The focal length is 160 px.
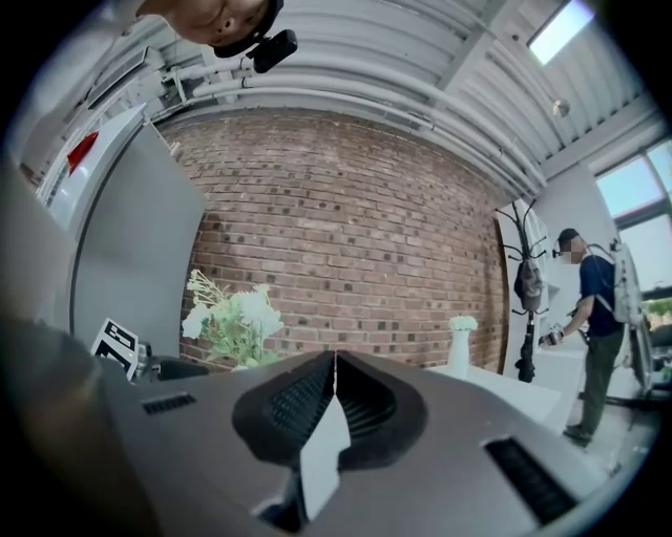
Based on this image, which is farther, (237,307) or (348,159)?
(348,159)

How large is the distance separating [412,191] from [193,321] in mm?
1189

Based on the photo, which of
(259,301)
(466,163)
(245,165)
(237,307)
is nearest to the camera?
(237,307)

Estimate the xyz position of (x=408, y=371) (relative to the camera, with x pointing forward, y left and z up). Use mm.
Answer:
(71, -38, -55)

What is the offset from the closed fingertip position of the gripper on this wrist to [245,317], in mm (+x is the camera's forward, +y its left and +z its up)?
(109, 133, -22)

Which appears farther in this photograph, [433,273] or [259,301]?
[433,273]

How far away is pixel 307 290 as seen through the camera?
71.4 cm

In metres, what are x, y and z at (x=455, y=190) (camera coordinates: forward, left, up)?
(1.016, -0.951, 0.631)

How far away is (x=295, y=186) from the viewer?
2.615 ft

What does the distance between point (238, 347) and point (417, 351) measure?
33.44 inches

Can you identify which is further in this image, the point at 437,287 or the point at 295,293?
the point at 437,287

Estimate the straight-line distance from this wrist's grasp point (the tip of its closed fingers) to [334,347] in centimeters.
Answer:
65.9

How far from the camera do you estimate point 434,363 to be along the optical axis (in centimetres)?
74.2

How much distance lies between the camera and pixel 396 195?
0.893 metres

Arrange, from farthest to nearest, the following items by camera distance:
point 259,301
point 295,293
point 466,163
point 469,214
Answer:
point 466,163
point 469,214
point 295,293
point 259,301

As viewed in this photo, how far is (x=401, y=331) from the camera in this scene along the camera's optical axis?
74.7cm

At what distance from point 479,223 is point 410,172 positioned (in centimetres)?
71.9

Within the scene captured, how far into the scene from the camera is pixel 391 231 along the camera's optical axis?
2.751 ft

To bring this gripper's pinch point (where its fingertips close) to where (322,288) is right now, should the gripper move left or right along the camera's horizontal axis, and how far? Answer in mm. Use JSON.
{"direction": "left", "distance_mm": 58}

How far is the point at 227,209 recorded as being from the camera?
715 millimetres

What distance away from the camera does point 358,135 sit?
0.954 m

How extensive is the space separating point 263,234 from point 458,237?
1.222 metres

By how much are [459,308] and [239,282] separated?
1.247 m

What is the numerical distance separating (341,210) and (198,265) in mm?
797

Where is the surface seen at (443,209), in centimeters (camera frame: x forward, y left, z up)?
(94.6, -75.0, 41.8)

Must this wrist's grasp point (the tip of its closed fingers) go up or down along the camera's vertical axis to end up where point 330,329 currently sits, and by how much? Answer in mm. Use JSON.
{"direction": "down", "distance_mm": 230}

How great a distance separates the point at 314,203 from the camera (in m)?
0.795
